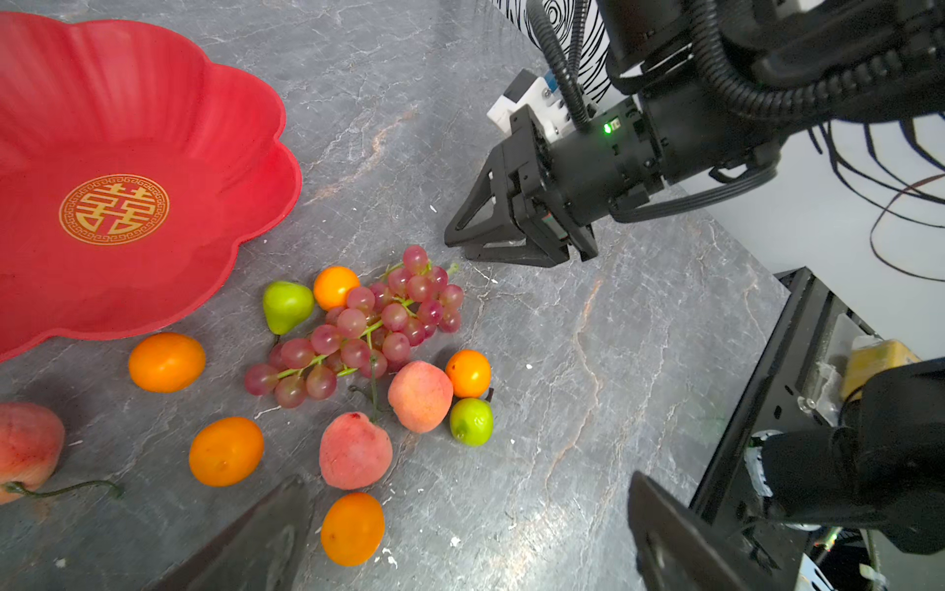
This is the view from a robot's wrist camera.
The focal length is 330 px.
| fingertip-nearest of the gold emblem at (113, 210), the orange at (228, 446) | the orange |
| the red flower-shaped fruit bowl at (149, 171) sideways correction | left 243 millimetres |
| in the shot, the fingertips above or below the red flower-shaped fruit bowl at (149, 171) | below |
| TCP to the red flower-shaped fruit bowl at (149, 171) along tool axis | 211 millimetres |
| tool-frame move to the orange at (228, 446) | left 126 millimetres, down 55 millimetres and forward 64 millimetres |
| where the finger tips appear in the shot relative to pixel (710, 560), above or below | above |
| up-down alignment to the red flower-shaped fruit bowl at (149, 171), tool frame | up 57 millimetres |
